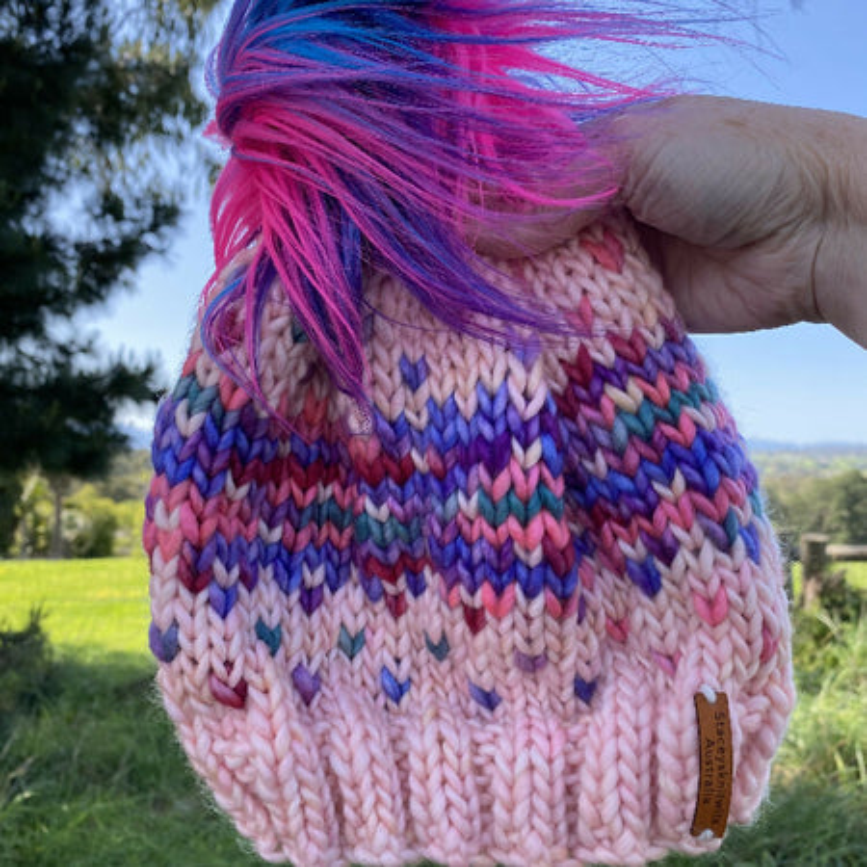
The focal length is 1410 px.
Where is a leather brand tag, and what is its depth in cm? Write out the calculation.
Pixel: (713, 765)
Endpoints: (711, 690), (713, 835)
Span in the image = sqrt((713 - 711)^2 + (835 - 690)^2) = 145 px
Real span: about 5.1 cm
Distance = focal length * real span / span in the image = 1410 * 5.1 / 145 = 49.6 cm
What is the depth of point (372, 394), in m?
0.504
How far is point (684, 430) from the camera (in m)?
0.499
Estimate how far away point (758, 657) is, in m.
0.499
